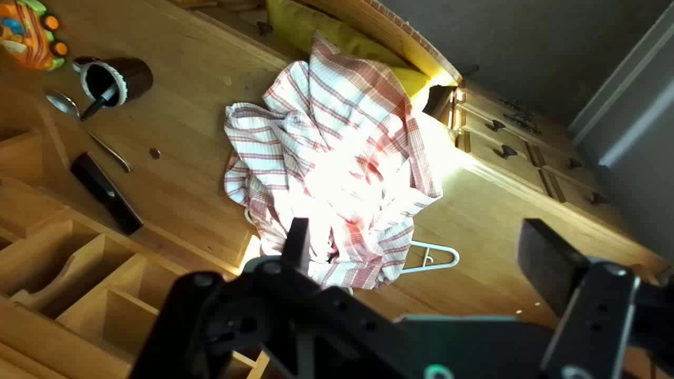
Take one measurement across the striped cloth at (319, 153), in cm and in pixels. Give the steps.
True size ≈ 37.8 cm
Opposite edges: (268, 90), (405, 257)
Size in the image = √((405 − 268)² + (257 − 90)²) = 216 px
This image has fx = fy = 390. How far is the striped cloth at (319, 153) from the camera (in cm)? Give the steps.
Depth = focal length × true size / size in the image = 390 × 37.8 / 216 = 68.2 cm
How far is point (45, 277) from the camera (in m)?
0.671
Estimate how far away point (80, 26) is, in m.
0.678
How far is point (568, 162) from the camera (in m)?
0.863
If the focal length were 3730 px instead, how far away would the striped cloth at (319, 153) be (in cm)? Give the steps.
Depth = focal length × true size / size in the image = 3730 × 37.8 / 216 = 652.8 cm
